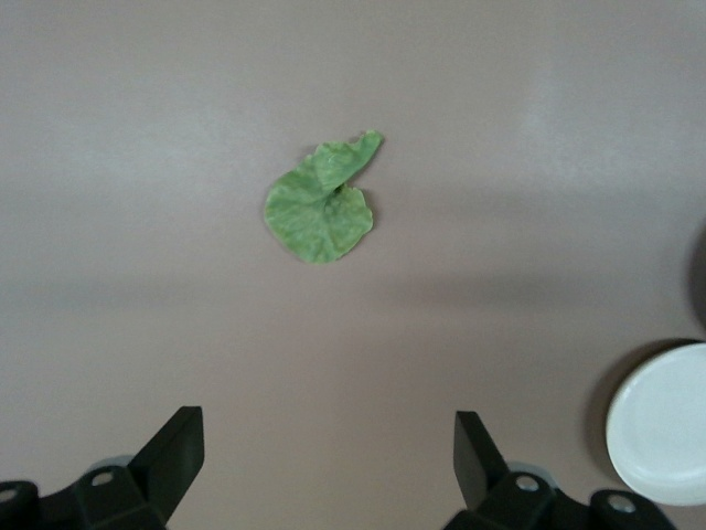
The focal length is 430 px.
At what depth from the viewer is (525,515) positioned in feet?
0.31

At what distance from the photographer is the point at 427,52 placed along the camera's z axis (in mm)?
410

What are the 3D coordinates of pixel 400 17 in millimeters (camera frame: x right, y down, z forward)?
(42, -240, 403)

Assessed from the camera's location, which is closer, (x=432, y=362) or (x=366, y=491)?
(x=432, y=362)

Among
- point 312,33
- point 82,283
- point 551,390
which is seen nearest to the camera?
point 312,33

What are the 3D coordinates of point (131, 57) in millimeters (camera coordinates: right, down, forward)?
(-216, -203, 407)

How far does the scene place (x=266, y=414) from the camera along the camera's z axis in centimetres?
48.6

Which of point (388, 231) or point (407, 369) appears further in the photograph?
point (407, 369)

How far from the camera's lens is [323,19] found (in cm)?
40.3

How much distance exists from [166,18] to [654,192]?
517 mm

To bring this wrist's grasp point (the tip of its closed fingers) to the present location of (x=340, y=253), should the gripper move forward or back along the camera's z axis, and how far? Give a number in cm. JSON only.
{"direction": "forward", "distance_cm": 27.4}

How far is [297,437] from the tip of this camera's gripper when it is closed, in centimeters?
35.9

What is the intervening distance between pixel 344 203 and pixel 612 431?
393 mm

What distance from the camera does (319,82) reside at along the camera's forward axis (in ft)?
1.36

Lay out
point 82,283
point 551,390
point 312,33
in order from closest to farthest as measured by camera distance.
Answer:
point 312,33 → point 82,283 → point 551,390

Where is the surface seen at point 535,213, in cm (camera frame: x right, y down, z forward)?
(18.6, -5.8, 44.4)

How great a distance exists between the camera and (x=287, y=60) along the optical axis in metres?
0.41

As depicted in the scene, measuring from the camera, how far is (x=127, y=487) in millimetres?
107

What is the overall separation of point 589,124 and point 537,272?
0.16 metres

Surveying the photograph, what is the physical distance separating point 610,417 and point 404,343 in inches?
9.65

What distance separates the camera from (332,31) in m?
0.41

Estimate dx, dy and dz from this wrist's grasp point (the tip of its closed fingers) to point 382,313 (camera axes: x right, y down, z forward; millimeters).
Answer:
(38, -16, 299)

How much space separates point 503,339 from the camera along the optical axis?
47.2cm

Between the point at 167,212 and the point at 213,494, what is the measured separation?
0.34m

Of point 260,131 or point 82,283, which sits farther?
point 82,283

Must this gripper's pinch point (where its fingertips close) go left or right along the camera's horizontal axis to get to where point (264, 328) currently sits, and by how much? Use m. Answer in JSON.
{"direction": "left", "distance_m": 0.090}

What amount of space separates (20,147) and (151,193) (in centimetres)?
13.4
